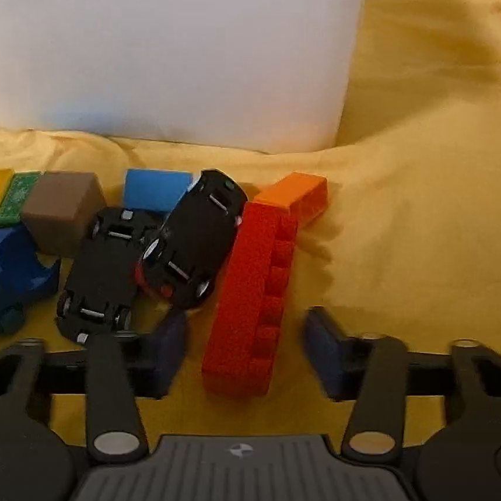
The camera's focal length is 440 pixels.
Looking at the picture, is the long red brick at <253, 298> down or up from the orange brick at <297, 196>? Just say which. Down
Is the long red brick at <253, 298> narrow enough for fingers limited to a 0.5 inches opening? True or false? False
